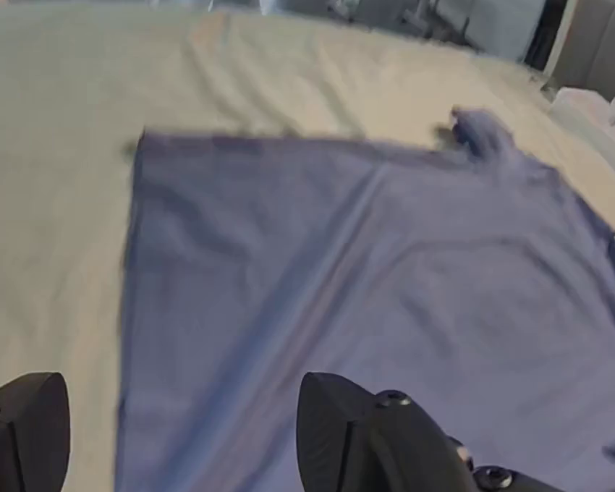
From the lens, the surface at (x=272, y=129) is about 50.9 centimeters away.
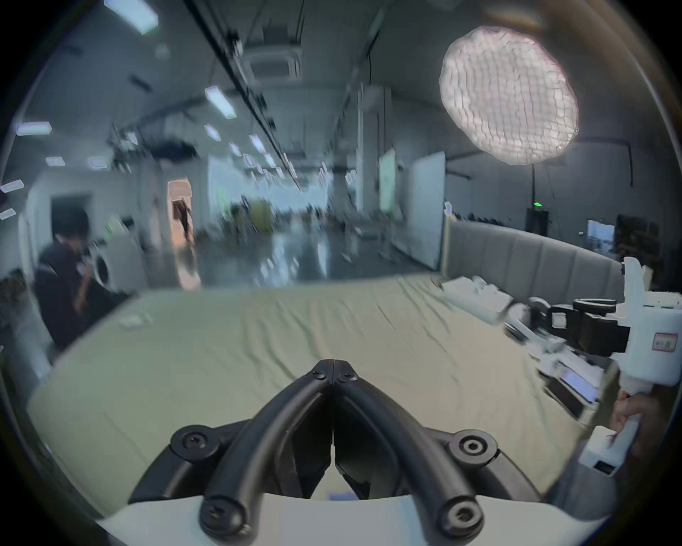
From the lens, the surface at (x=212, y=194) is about 578.1 centimeters away.
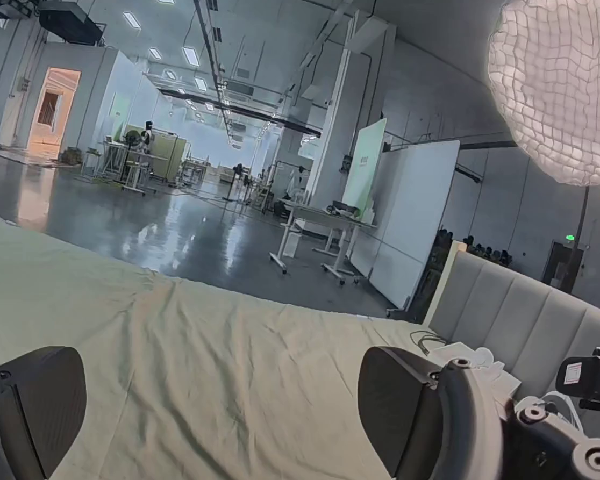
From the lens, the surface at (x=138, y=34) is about 563.4 centimeters away.
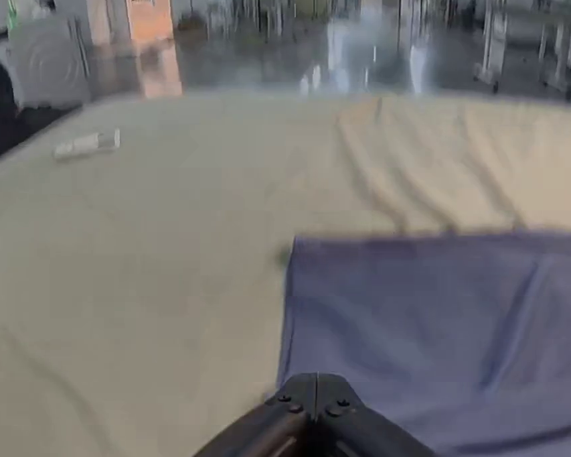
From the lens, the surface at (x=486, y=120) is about 72.7 centimeters away.
